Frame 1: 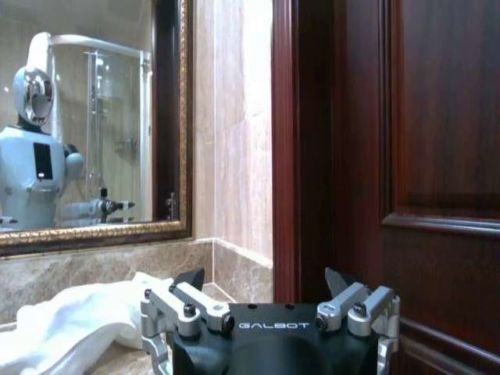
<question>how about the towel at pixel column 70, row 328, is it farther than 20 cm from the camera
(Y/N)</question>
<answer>Y.</answer>
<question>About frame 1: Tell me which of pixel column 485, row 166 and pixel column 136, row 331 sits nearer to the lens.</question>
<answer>Should be pixel column 485, row 166.</answer>
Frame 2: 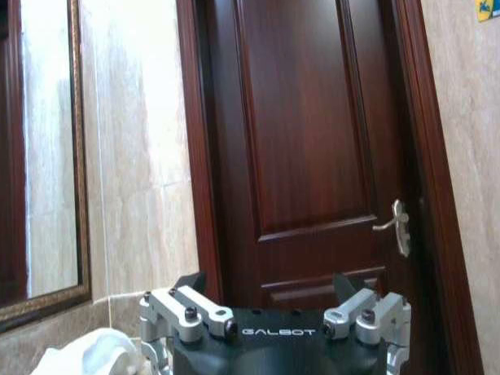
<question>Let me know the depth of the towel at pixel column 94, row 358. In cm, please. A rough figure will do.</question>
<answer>Roughly 57 cm from the viewpoint.</answer>
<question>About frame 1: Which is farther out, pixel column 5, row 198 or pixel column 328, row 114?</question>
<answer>Pixel column 5, row 198, by depth.</answer>
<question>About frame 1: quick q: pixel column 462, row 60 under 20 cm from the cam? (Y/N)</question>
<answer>N.</answer>
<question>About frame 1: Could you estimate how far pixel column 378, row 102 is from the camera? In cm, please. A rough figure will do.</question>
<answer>Its depth is about 48 cm.</answer>
